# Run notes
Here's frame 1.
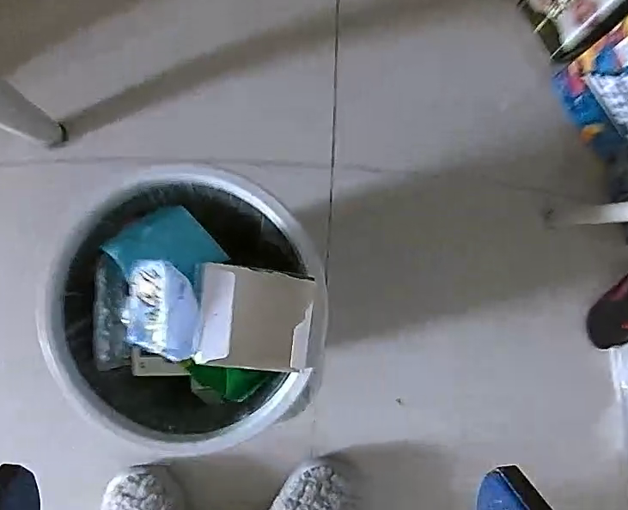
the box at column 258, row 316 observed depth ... 15.3 inches
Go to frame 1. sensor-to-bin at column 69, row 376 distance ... 16.6 inches
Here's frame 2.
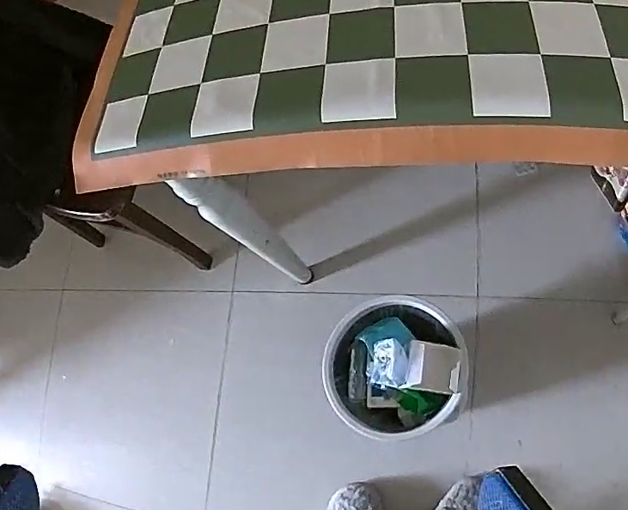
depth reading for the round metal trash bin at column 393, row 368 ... 32.9 inches
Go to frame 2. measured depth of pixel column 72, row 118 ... 43.5 inches
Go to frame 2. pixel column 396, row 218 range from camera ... 49.5 inches
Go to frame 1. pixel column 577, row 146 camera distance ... 28.7 inches
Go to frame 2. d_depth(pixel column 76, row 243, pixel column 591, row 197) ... 16.1 inches
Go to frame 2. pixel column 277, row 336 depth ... 49.1 inches
